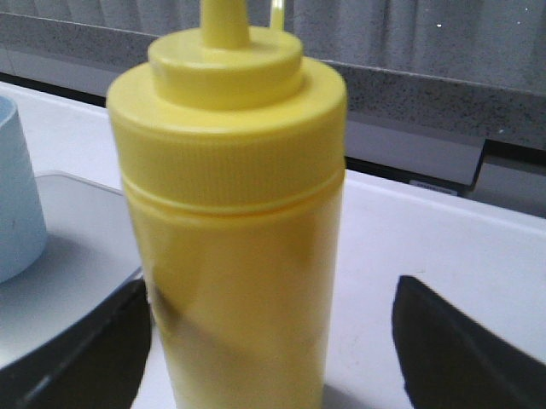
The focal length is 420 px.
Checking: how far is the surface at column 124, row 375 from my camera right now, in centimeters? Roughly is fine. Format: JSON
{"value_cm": 10}
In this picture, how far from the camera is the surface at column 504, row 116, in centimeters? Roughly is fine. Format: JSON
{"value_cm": 29}
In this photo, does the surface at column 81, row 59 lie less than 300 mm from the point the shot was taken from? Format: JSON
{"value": false}
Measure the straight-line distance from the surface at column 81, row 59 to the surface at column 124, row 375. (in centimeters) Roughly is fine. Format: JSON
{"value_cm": 48}
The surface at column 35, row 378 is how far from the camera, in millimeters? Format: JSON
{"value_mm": 69}
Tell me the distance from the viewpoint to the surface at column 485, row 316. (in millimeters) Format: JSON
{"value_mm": 248}
